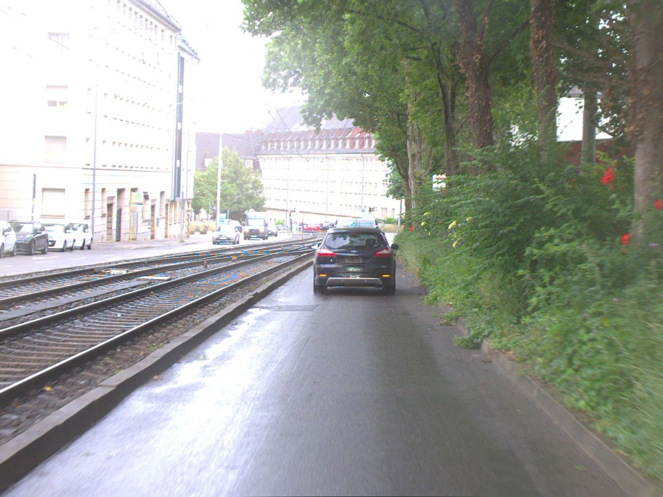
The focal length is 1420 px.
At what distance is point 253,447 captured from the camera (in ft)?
32.0

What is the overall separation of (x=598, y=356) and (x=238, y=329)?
11.2 metres

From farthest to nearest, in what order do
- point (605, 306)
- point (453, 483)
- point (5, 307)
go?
point (5, 307), point (605, 306), point (453, 483)

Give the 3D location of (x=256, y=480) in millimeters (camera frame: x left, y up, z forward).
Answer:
(452, -1388, 8554)

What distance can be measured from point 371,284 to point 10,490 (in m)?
23.1

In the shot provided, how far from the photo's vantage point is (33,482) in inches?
331

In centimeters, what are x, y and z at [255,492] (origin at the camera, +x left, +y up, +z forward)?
(44, -140, 818)

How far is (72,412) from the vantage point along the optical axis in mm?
11719

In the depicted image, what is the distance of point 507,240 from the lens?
19.1 meters

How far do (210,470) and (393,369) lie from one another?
20.5ft

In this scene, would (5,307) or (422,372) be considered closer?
(422,372)

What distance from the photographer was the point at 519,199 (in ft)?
62.3

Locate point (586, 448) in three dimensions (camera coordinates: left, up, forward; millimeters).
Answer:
(-1773, -1378, 9830)

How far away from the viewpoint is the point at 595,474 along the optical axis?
8843mm

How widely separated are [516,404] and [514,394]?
0.66 meters

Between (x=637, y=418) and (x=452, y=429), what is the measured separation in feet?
5.53

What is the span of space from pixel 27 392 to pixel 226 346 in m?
5.37

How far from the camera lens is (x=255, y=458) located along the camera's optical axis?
928 centimetres

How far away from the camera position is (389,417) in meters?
11.4

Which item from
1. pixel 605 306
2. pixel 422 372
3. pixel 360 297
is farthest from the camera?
pixel 360 297

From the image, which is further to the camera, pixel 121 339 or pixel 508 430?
pixel 121 339

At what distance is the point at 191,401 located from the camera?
12136mm
